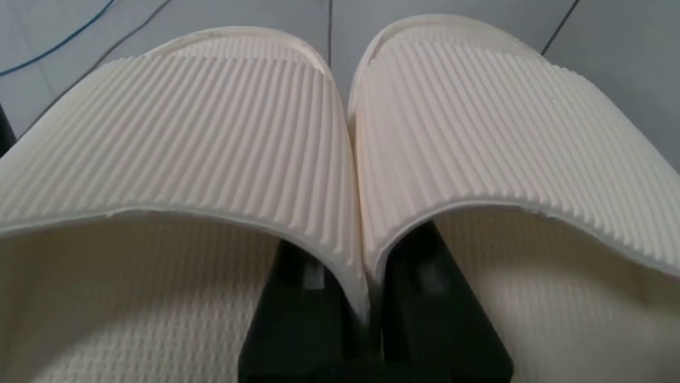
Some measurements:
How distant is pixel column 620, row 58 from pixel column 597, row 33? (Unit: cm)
Roughly 3.4 cm.

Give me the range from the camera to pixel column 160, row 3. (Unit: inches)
Roughly 36.6 in.

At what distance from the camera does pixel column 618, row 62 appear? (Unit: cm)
Roughly 42.4 cm.

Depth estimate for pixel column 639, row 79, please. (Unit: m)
Roughly 0.417 m.

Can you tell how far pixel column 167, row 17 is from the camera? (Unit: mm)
Roughly 907 mm.

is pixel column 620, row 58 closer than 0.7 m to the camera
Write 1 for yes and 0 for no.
1

